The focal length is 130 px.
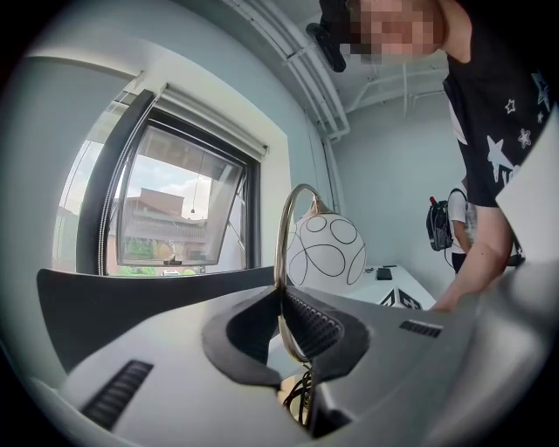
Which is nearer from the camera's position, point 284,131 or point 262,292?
point 262,292

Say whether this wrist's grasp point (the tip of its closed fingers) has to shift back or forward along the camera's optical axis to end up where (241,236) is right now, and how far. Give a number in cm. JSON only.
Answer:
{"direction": "forward", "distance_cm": 65.4}

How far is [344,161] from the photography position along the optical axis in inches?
66.14

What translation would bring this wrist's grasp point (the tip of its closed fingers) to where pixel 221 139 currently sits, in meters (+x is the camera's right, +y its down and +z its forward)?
(-0.313, -0.495, 0.479)

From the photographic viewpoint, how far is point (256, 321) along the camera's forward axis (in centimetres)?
7.2

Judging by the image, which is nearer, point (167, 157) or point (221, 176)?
point (167, 157)

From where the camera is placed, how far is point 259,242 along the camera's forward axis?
76.9 centimetres

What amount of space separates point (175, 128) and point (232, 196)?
0.48 metres

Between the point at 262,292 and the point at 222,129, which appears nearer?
the point at 262,292

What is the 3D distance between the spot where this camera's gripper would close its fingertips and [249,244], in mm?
677

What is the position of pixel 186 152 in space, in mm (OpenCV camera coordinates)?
(-463, -354, 528)

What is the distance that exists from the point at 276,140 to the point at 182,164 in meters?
0.57

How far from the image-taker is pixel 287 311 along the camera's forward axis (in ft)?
0.31

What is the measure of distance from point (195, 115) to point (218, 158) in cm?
26.4

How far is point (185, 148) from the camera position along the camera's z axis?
1.707ft

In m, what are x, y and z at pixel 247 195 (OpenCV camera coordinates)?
(-0.193, -0.166, 0.773)

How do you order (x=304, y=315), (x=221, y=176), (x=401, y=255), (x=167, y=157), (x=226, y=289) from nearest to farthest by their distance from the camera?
(x=304, y=315) < (x=226, y=289) < (x=167, y=157) < (x=221, y=176) < (x=401, y=255)

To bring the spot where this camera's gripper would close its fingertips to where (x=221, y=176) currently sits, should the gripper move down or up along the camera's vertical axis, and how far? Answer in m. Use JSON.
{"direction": "up", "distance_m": 0.325}

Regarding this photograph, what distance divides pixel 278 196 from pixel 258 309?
682 mm

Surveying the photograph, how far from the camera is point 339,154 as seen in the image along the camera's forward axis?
1726 millimetres

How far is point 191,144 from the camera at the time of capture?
0.54m

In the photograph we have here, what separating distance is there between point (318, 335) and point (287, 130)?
100.8 cm

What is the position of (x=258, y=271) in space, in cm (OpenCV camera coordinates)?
(-5.9, 13.1, 34.7)

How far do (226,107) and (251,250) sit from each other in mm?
786

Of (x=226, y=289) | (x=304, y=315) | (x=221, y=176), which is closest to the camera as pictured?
(x=304, y=315)

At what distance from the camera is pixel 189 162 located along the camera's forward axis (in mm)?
550

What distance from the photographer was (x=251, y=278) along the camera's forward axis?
323 mm
